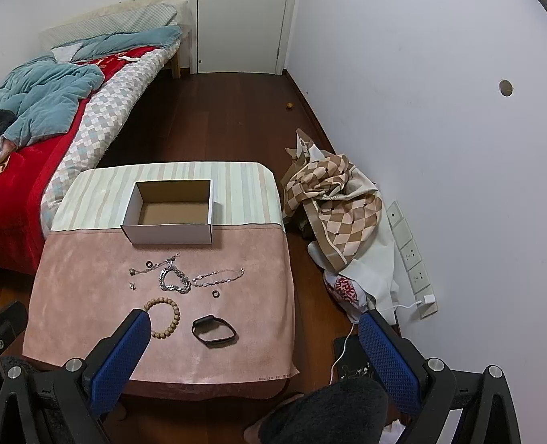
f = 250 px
Checking: how far is the spot at (159,207) from my camera right now, in centimetres?
Answer:
~53.4 cm.
the depth at the spot at (432,71), in centimetres?
Answer:
~57.2 cm.
Range to the spot at (303,135), in centimetres?
Answer:
~116.7 cm.
